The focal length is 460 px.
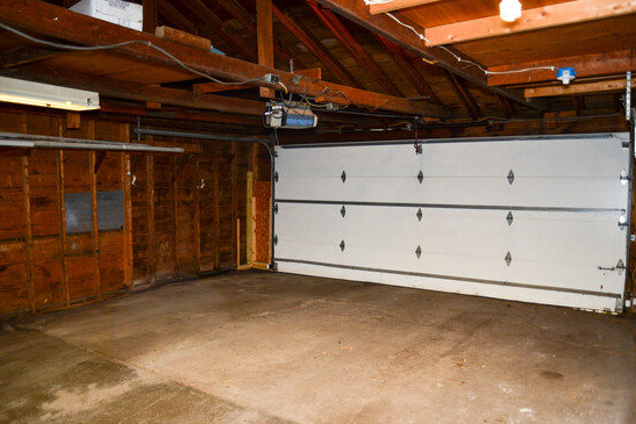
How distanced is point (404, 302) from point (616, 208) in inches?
106

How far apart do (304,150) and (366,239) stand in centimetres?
183

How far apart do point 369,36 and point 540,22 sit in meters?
2.85

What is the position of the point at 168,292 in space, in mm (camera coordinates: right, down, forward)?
(-2050, 1096, 6321)

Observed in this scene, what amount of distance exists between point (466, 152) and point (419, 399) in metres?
3.82

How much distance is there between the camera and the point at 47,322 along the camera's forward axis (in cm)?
505

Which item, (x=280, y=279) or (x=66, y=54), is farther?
(x=280, y=279)

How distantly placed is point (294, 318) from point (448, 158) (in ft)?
10.0

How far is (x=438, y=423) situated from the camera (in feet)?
9.68

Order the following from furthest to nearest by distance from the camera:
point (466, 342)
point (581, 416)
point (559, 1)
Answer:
1. point (466, 342)
2. point (581, 416)
3. point (559, 1)

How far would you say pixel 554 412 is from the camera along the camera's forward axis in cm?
306

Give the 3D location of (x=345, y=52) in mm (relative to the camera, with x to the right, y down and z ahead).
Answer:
(345, -1969, 5694)

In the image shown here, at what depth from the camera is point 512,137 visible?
583 centimetres

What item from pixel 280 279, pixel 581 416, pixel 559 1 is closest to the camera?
pixel 559 1

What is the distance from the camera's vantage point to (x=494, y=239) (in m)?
5.99

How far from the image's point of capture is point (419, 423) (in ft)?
9.68

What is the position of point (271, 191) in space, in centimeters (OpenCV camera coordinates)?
(-80, -36, 797)

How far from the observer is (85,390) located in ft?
11.2

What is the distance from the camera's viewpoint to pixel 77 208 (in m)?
5.69

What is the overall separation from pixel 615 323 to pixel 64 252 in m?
6.34

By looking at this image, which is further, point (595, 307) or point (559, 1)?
point (595, 307)

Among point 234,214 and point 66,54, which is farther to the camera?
point 234,214

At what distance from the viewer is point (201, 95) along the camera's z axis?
15.4 feet
